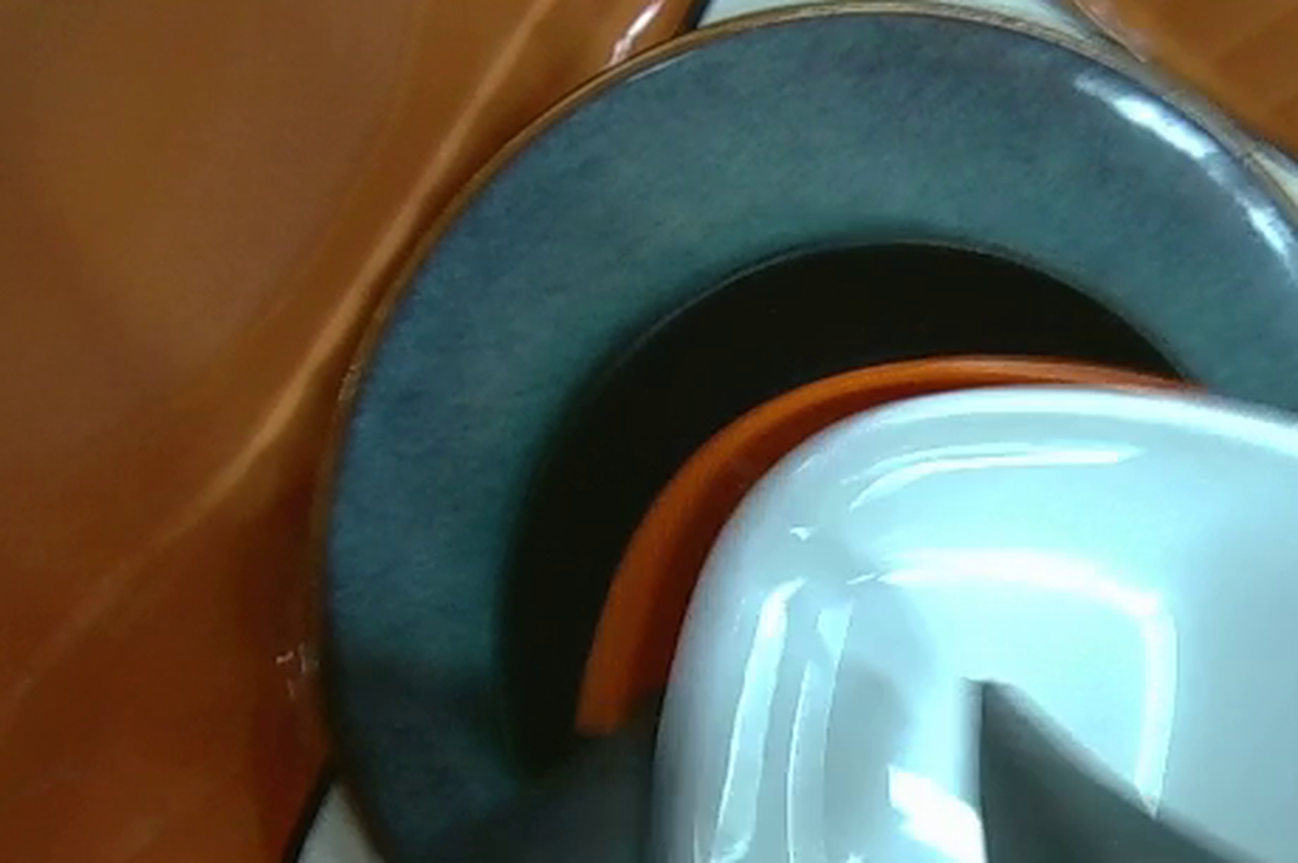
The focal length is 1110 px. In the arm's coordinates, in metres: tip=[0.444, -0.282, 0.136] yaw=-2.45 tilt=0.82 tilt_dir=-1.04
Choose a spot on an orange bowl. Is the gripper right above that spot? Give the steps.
Orange bowl: at (653, 582)
Going straight down, the gripper lands at: (822, 713)
Error right in the picture ≈ -0.022 m
Error up in the picture ≈ 0.018 m
Picture right, in the arm's axes = (cos(yaw), sin(yaw)) = (cos(-2.45), sin(-2.45)) = (-0.770, -0.638)
Picture up, in the arm's axes = (-sin(yaw), cos(yaw)) = (0.638, -0.770)
Move = error right × picture right + error up × picture up = -0.022 × (-0.770, -0.638) + 0.018 × (0.638, -0.770) = (0.028, 0.000) m
Target = tip + move = (0.444, -0.282) + (0.028, 0.000) = (0.472, -0.282) m
Length of the move = √(0.028² + 0.000²) = 0.028 m
Lined up (within 0.02 m)? 0.028 ≥ 0.02, so no
